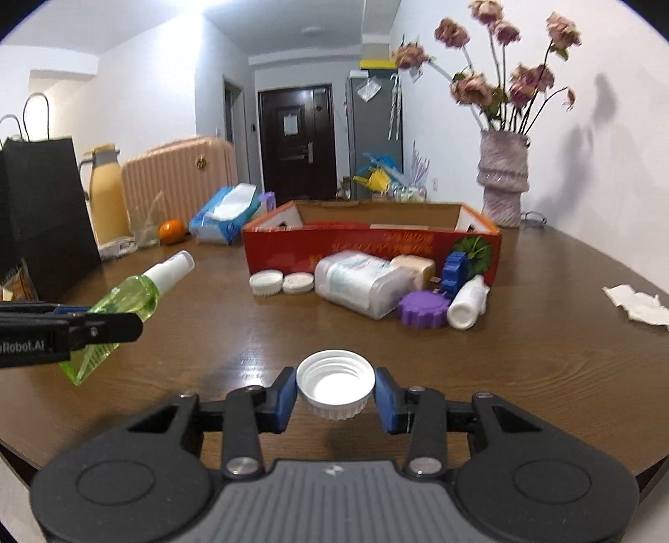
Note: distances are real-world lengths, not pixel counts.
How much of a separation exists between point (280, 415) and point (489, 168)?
2.452 ft

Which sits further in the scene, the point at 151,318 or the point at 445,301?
the point at 151,318

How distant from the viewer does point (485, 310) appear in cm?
31.1

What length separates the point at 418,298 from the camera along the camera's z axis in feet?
1.00

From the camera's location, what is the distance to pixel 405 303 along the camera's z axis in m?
0.29

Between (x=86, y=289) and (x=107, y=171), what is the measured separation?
0.45 m

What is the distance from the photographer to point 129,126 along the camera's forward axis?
7.507 feet

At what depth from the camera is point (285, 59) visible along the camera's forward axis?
3.64m

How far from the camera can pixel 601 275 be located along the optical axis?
1.273ft

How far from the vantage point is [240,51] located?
10.425ft

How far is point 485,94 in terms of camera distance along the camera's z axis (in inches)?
17.33

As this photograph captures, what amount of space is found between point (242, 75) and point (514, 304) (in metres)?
4.80

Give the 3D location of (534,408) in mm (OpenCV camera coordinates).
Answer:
(141, 75, 178)

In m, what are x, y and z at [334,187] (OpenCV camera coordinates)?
(-0.018, -1.837, 4.772)

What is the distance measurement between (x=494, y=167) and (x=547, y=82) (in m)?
0.27

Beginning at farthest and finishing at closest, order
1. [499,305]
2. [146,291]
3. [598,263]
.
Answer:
[598,263] → [499,305] → [146,291]

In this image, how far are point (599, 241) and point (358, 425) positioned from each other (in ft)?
2.37

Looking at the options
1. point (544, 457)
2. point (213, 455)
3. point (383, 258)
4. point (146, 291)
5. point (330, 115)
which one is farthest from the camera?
point (330, 115)

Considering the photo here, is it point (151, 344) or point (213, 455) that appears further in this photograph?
point (151, 344)

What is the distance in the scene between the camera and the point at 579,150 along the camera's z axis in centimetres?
53.0

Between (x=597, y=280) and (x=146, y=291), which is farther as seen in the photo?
(x=597, y=280)

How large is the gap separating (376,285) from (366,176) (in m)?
2.91

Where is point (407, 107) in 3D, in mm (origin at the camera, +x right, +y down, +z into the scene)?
(676, -1823, 2455)
